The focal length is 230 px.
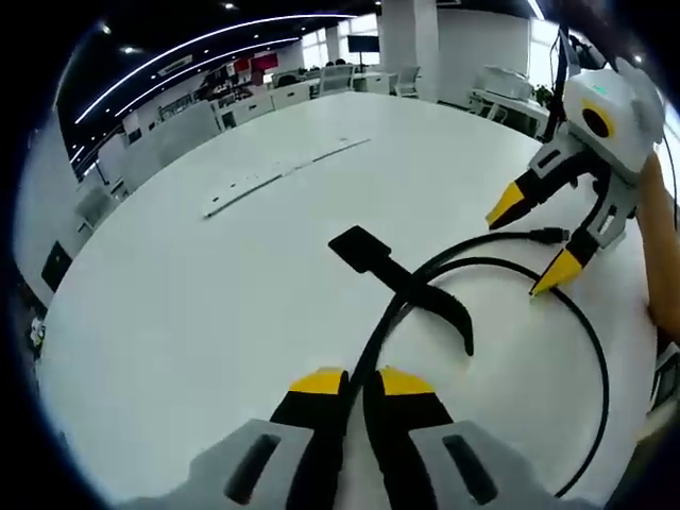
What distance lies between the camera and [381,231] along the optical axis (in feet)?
0.660

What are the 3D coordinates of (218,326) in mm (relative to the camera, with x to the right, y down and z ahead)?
(-111, 51, 149)

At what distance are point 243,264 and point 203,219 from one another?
0.436 feet

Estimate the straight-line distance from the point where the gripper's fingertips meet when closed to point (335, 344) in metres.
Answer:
0.018

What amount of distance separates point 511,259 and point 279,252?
0.211 m

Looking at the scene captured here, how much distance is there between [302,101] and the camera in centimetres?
182.1

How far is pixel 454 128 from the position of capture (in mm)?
402

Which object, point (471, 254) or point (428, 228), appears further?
point (428, 228)

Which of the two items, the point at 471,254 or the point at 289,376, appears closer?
the point at 289,376

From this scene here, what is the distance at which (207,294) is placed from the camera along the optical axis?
0.557 ft

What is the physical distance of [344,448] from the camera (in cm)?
9.5

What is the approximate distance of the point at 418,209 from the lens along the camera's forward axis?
8.56 inches

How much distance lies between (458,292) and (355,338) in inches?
3.24

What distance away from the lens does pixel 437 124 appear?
411mm

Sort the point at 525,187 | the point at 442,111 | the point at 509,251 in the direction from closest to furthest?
1. the point at 525,187
2. the point at 509,251
3. the point at 442,111

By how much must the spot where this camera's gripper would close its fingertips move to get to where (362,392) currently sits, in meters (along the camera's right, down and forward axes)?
(0.006, 0.025, -0.009)

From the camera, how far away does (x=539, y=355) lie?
0.112 meters

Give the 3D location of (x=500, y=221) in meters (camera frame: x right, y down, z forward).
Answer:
(0.133, -0.038, 0.175)

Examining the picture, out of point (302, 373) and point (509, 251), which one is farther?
point (509, 251)

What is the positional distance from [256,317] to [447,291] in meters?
0.144

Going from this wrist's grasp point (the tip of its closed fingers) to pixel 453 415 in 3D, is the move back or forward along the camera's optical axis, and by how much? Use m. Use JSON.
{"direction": "back", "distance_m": 0.023}

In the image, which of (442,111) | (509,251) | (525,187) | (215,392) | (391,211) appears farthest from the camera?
(442,111)

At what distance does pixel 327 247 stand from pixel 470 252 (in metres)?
0.124

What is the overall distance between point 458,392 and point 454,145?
379 millimetres

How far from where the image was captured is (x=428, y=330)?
139 mm

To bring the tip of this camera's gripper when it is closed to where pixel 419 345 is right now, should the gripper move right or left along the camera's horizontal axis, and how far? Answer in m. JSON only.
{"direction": "right", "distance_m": 0.042}

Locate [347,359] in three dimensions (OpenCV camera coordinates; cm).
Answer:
(-0.6, 6.1, 13.1)
